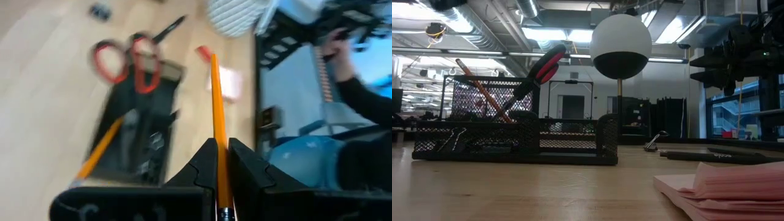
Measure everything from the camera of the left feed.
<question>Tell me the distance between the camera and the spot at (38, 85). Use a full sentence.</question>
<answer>The spot at (38, 85) lies at roughly 29.0 cm from the camera.</answer>
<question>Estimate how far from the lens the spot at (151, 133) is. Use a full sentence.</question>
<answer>The spot at (151, 133) sits 33.7 cm from the camera.</answer>
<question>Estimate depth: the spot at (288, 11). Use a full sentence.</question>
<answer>In camera coordinates, the spot at (288, 11) has a depth of 70.8 cm.</answer>
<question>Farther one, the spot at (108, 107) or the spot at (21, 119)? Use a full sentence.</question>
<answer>Depth comparison of the spot at (108, 107) and the spot at (21, 119): the farther is the spot at (108, 107).</answer>
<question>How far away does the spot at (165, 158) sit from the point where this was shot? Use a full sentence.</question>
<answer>Seen from the camera, the spot at (165, 158) lies at a depth of 33.2 cm.</answer>
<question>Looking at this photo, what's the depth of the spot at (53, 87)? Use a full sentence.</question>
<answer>By my estimate, the spot at (53, 87) is 29.8 cm from the camera.</answer>
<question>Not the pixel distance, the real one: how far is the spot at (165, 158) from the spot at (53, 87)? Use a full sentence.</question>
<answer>The real-world distance between the spot at (165, 158) and the spot at (53, 87) is approximately 20.5 cm.</answer>
